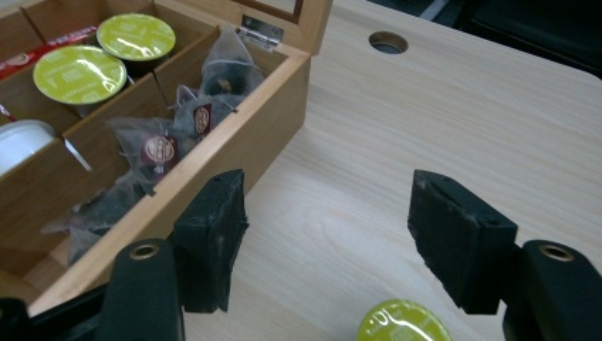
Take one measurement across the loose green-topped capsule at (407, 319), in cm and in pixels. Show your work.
Physical span: about 4.1 cm
Edges: (362, 319), (438, 319)
Span in pixels = 438 - 362 = 76 px
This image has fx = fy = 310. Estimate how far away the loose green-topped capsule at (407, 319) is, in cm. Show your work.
Distance from the camera = focal length * physical span / span in pixels = 310 * 4.1 / 76 = 16.7 cm
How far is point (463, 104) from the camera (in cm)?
32.4
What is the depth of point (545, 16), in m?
0.879
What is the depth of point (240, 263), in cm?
21.2
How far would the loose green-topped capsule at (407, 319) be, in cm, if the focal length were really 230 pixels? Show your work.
Distance from the camera = focal length * physical span / span in pixels = 230 * 4.1 / 76 = 12.4 cm
